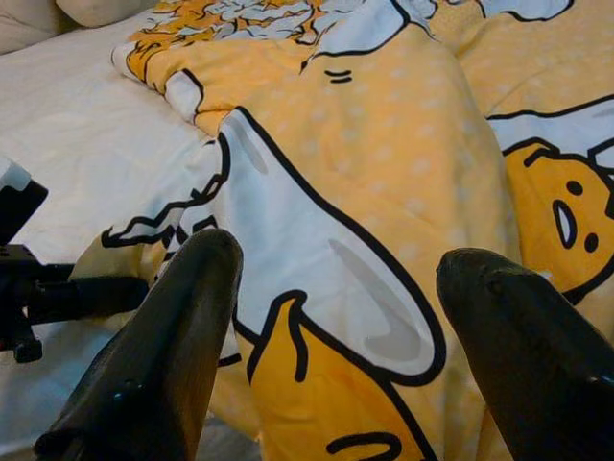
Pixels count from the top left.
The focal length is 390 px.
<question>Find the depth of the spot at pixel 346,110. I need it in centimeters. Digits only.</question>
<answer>27.3</answer>
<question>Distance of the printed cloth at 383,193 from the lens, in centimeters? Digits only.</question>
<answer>22.9</answer>
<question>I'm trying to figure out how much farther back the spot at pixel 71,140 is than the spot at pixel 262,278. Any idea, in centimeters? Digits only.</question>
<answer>23.0</answer>
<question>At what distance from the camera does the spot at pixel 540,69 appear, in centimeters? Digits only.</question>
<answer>33.5</answer>
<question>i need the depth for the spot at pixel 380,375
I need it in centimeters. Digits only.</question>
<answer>20.0</answer>
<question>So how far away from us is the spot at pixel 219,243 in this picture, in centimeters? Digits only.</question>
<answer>9.3</answer>
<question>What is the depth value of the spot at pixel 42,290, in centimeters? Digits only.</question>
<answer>23.6</answer>
